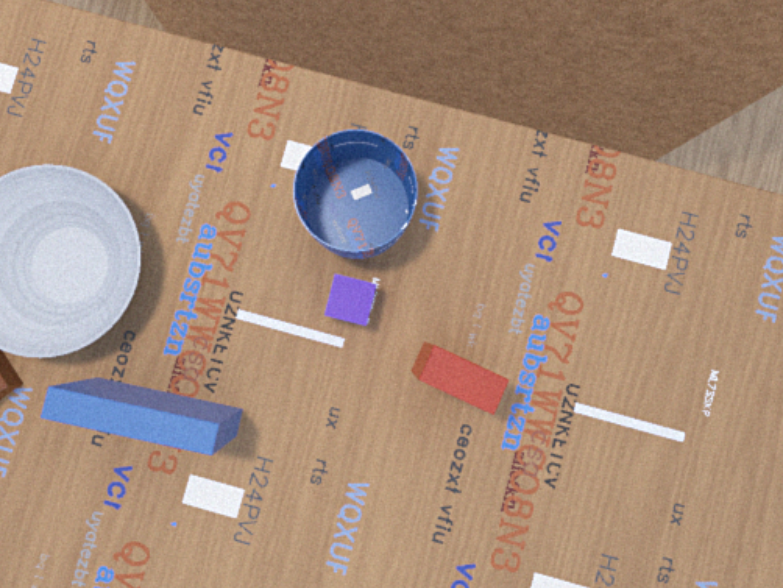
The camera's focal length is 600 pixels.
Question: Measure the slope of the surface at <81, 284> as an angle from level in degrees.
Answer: 0 degrees

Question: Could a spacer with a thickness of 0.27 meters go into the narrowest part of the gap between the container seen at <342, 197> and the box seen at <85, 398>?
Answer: no

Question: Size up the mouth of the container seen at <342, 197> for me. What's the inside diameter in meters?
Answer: 0.09 meters

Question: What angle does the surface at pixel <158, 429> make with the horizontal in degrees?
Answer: 0 degrees

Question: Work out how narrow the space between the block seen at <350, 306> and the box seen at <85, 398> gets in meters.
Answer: 0.11 meters

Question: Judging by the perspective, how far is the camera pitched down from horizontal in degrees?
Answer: 87 degrees

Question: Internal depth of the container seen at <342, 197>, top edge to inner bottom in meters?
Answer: 0.07 meters

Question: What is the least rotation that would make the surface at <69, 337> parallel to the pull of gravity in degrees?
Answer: 45 degrees

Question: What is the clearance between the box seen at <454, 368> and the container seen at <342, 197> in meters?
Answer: 0.08 meters

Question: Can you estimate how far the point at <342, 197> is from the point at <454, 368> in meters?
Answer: 0.19 meters

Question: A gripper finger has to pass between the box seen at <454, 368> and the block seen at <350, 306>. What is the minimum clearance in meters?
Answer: 0.05 meters

